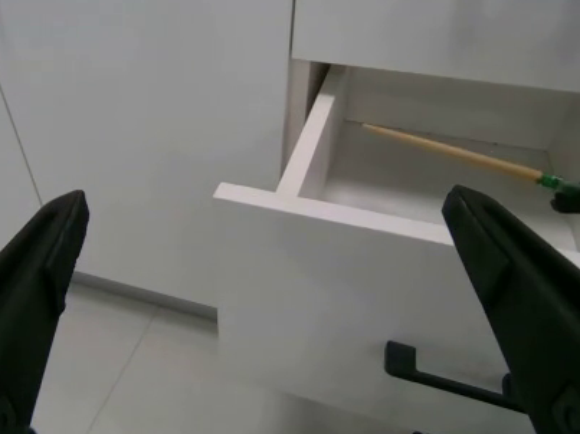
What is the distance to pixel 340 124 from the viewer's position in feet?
2.040

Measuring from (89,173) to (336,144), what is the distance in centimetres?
32.6

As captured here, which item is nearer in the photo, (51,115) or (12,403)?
(12,403)

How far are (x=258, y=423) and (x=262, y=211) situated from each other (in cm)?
47.9

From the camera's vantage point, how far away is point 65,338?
73.9cm

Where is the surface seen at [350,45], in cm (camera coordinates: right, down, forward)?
(5.4, -16.0, 45.3)

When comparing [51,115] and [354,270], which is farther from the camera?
[51,115]

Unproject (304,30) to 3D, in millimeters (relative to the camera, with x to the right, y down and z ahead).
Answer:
(12, -175, 452)

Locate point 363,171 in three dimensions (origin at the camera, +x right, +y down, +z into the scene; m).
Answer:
(0.090, -0.057, 0.617)

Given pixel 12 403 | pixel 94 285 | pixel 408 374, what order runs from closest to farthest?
pixel 12 403, pixel 408 374, pixel 94 285

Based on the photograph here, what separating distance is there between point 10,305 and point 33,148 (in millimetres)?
607

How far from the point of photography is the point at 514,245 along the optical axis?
4.38 inches

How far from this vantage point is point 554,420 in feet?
0.297

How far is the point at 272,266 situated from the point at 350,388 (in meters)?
0.138

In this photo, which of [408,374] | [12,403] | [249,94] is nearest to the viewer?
[12,403]

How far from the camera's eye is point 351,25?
1.451 ft

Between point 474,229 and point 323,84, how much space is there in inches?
16.04

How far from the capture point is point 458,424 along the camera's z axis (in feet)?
1.249

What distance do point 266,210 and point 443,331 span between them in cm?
14.4

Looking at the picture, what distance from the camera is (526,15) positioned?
415mm

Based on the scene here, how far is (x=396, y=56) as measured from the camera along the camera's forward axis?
0.452 m

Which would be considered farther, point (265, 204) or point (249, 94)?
point (249, 94)

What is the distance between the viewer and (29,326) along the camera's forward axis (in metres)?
0.085
